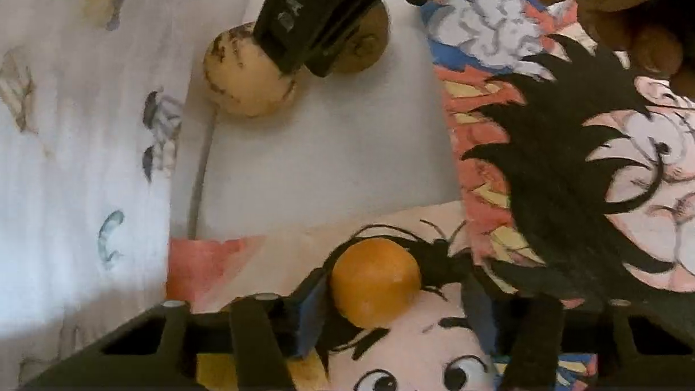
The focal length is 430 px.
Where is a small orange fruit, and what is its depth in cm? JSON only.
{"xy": [376, 291], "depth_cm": 14.8}
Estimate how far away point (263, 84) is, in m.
0.198
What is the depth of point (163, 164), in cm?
14.9
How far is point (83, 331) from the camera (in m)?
0.092
